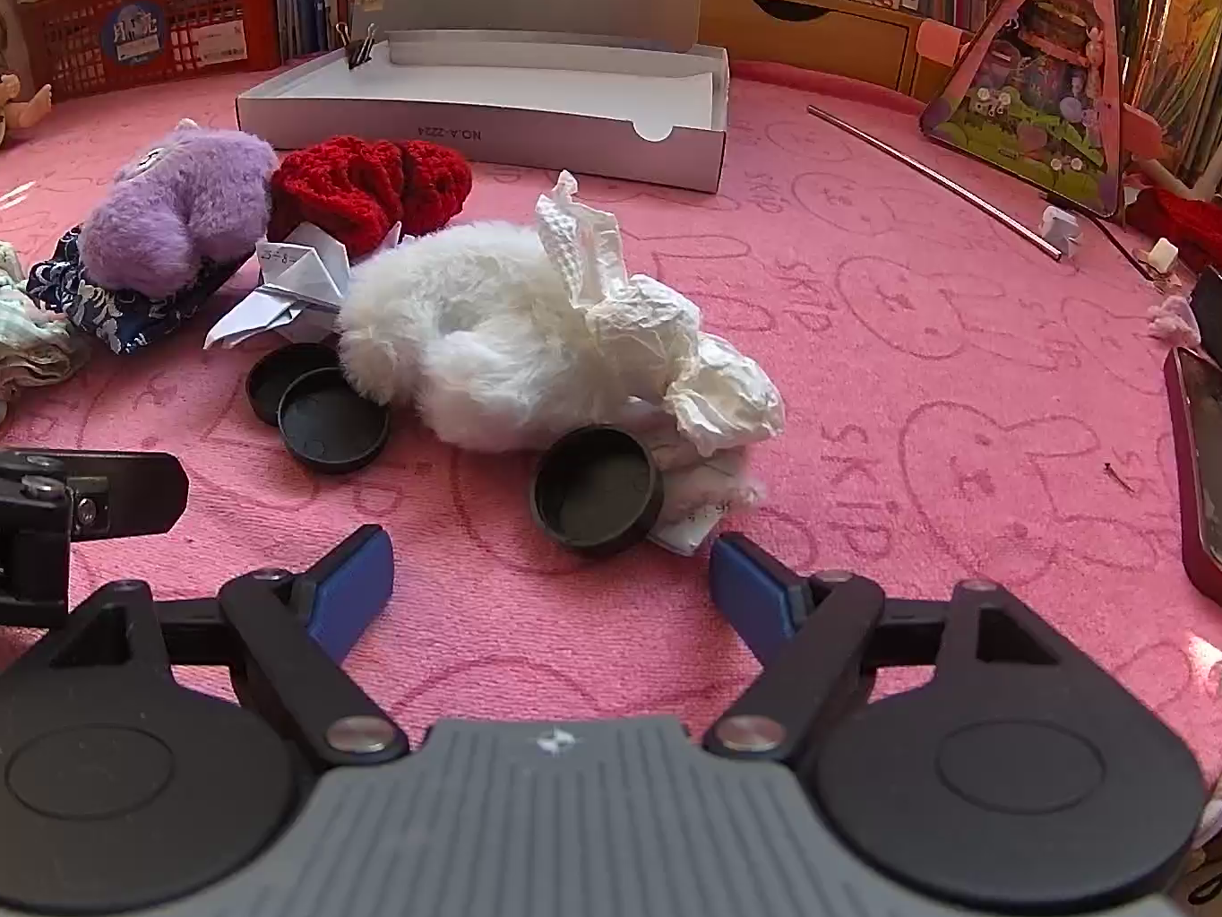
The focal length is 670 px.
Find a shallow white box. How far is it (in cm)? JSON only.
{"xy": [637, 99], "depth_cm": 44.6}
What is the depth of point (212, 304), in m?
0.245
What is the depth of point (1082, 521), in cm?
16.8
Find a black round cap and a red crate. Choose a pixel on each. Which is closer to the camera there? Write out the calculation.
Black round cap: at (598, 492), depth ≈ 16.6 cm
Red crate: at (189, 14), depth ≈ 53.8 cm
Depths: 16.6 < 53.8
Closer: black round cap
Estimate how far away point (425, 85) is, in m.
0.471
